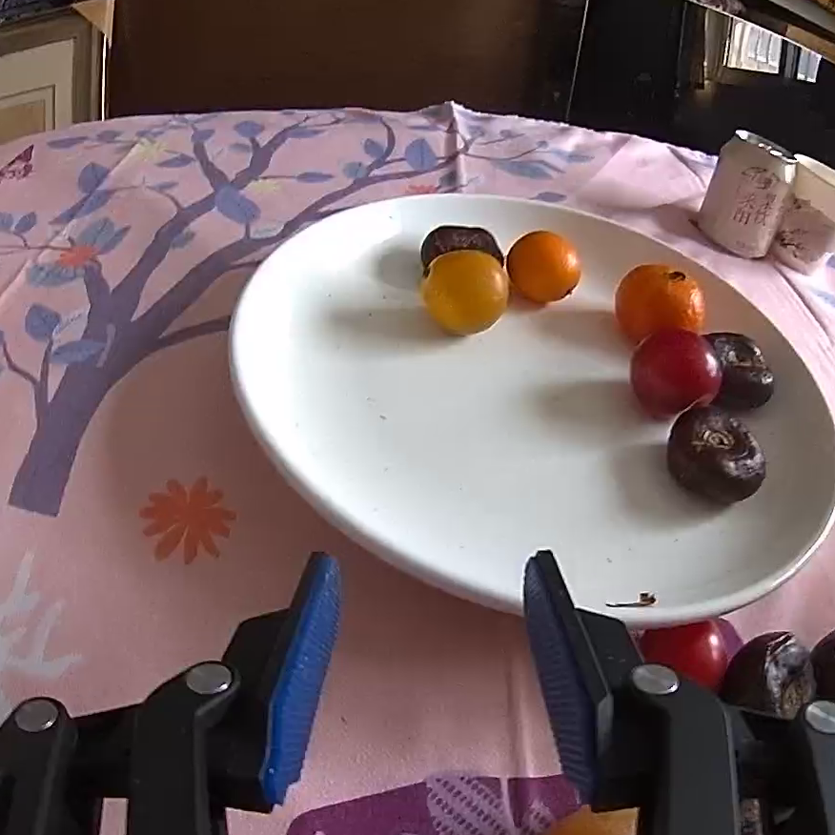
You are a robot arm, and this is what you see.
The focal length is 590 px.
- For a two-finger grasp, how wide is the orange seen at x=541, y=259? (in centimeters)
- Maybe 3.6 cm.
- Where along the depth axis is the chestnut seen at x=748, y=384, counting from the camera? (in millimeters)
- The chestnut seen at x=748, y=384 sits about 239 mm away.
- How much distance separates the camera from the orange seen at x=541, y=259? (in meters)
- Approximately 0.271 m.
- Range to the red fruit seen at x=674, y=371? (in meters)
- Its depth is about 0.221 m.
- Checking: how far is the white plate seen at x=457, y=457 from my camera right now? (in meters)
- That's 0.211 m.
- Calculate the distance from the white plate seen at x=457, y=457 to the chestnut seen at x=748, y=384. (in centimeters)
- ~14.2 cm
